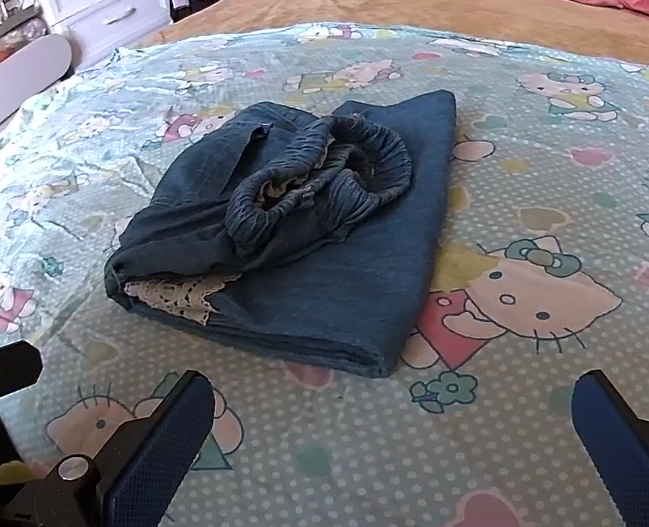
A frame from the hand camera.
Query: Find the depth of the spot at (232, 71). (in centimetres) Tell me briefly.
Result: The camera is 56.0 centimetres from the spot at (232, 71).
Query: Given the spot at (34, 428) and the spot at (299, 81), return the one farther from the camera. Tell me briefly.
Result: It would be the spot at (299, 81).
Query: What distance is the spot at (601, 191) from the camera at (centimetres)? Tell me briefly.
Result: It's roughly 25.4 centimetres from the lens.
Query: Which has more distance from the camera: the spot at (209, 87) or the spot at (111, 430)? Tell me briefly.
Result: The more distant is the spot at (209, 87).
Query: Looking at this photo, what's the depth of the spot at (347, 317) (centimetres)? Tell me briefly.
Result: The spot at (347, 317) sits about 20.9 centimetres away.
Query: how far away is the spot at (34, 428) from the spot at (111, 430)
(in centimetres) Tell me briefly.
Result: 6.9 centimetres
